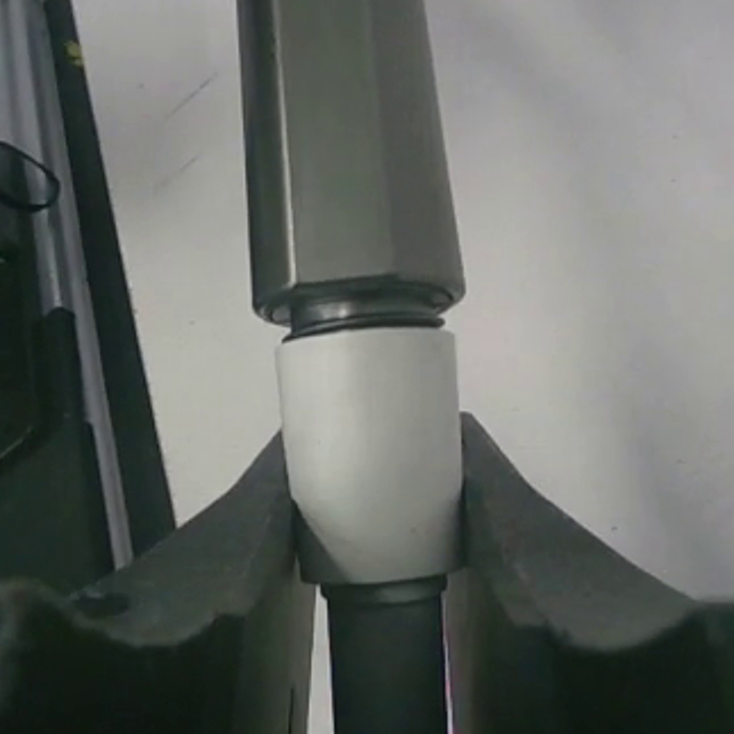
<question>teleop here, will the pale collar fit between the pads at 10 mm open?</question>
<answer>no</answer>
